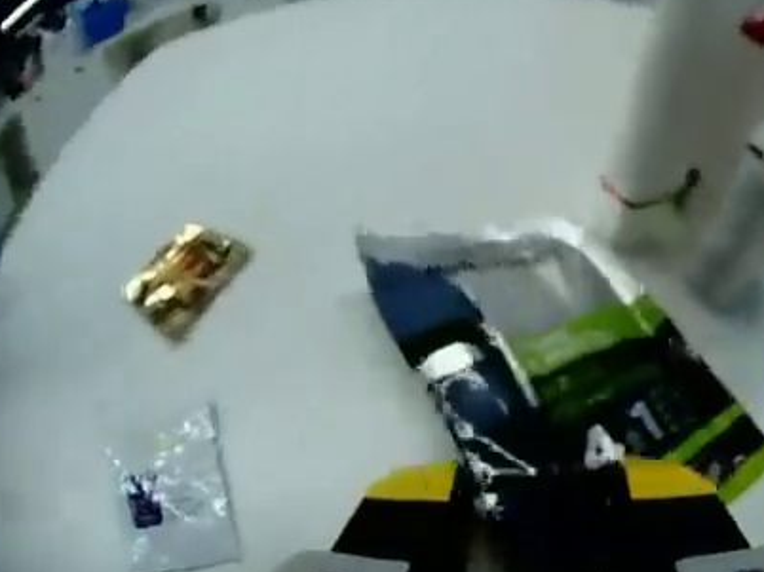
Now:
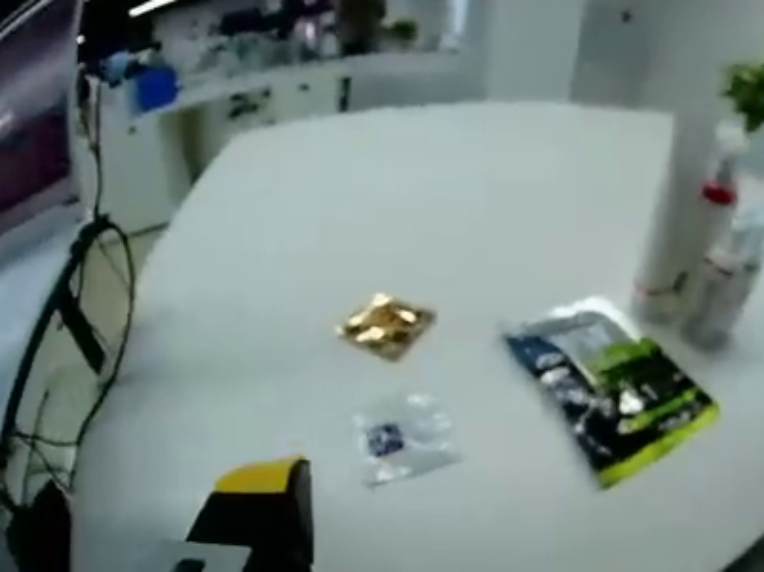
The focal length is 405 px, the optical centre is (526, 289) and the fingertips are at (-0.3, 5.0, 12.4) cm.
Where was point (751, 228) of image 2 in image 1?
out of view
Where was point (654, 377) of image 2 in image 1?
[658, 385]
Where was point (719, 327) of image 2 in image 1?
[758, 275]
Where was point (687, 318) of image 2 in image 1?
[703, 256]
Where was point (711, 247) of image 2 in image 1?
[762, 128]
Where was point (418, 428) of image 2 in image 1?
[173, 485]
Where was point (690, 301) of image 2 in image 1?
[709, 224]
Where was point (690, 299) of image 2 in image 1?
[709, 221]
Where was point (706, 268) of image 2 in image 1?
[751, 165]
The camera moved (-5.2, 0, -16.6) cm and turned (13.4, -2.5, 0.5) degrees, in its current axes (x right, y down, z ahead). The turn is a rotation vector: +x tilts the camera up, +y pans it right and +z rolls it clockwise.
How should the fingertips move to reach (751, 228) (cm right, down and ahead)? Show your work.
In image 1: out of view, so can't triangulate
Estimated depth: about 28.8 cm
Right of the camera: about 18.1 cm
Down from the camera: about -4.9 cm
From the fingertips = (right, down, depth) - fingertips = (18.1, -4.9, 28.8) - (-0.3, 5.0, 12.4) = (18.4, -9.9, 16.4) cm
Between the fingers? no
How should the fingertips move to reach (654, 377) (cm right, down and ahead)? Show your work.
In image 1: (658, 385)
Lens distortion: small
With the camera's turn undone = (658, 385) rotated by (-13.4, 2.5, -0.5) degrees = (692, 494)
Disparity in y = 494 - 377 = 117 px
Pixels from centre = 494 - 289 = 205 px
Depth = (focal length * move down - pixels from centre * move ahead) / disparity = (405 * 0 - 205 * (-16.6)) / 117 = (0 - (-3403)) / 117 = 3403 / 117 = 29.1 cm
Right of the camera: about 9.7 cm
Down from the camera: about 6.7 cm
From the fingertips = (right, down, depth) - fingertips = (9.7, 6.7, 29.1) - (-0.3, 5.0, 12.4) = (10.0, 1.7, 16.7) cm
Between the fingers? no
